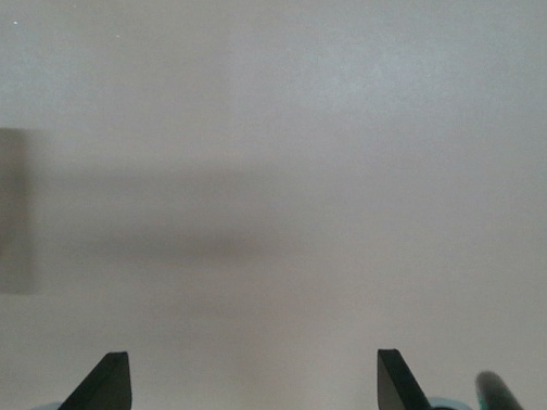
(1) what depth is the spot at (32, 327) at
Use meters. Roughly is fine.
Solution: 0.66 meters.
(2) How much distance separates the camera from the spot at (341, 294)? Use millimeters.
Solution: 623 millimeters.
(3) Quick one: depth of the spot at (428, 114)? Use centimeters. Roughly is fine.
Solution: 56 centimeters.
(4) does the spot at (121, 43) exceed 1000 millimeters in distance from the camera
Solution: No.
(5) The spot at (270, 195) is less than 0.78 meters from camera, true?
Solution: Yes.
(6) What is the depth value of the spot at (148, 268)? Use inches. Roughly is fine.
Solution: 25 inches.
